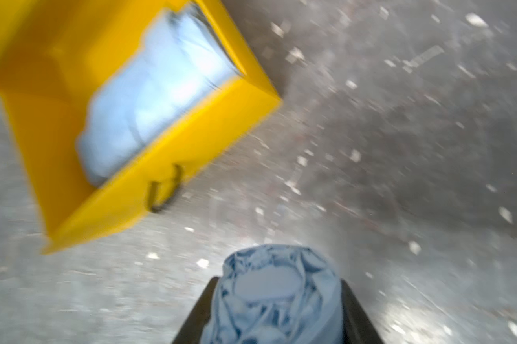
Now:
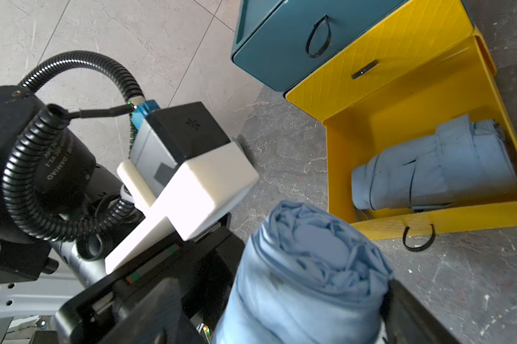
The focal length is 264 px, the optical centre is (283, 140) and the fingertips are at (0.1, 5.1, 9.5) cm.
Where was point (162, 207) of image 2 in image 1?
out of view
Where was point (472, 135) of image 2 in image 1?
[173, 26]
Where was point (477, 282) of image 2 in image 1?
[247, 200]
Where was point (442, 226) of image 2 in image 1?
[193, 158]
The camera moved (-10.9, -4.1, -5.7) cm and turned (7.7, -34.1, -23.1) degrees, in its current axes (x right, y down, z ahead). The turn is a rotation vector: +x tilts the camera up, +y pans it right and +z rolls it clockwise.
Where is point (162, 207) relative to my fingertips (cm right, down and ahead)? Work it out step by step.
Match in image 1: out of view, so can't triangulate
Estimated depth ≈ 10.6 cm
Right of the camera ≈ -4.8 cm
Down from the camera ≈ 2.5 cm
Offset = (right, down, depth) - fingertips = (-4.8, 2.5, 10.6) - (0.1, 5.1, 9.5) = (-4.9, -2.6, 1.1) cm
Would the fingertips close on that exact spot? no
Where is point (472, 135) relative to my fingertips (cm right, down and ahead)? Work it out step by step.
Match in image 1: (173, 26)
Lens distortion: small
With the camera's turn undone = (173, 26) rotated by (-7.7, 34.1, 23.1) degrees = (377, 67)
Parallax in x = 377 - 472 = -95 px
Pixels from centre = 377 - 283 = 94 px
Depth = (focal length · move right - pixels from centre · move ahead) / parallax = (264 · (-10.9) - 94 · (-5.7)) / (-95) = (-2877.6 - (-535.8)) / (-95) = -2341.8 / (-95) = 24.7 cm
Right of the camera = (x - centre x) · depth / focal length = (472 - 283) · 24.7 / 264 = 17.7 cm
Down from the camera = (y - centre y) · depth / focal length = (135 - 140) · 24.7 / 264 = -0.5 cm
Offset = (right, down, depth) - fingertips = (17.7, -0.5, 24.7) - (0.1, 5.1, 9.5) = (17.6, -5.6, 15.2) cm
Would the fingertips close on that exact spot? no
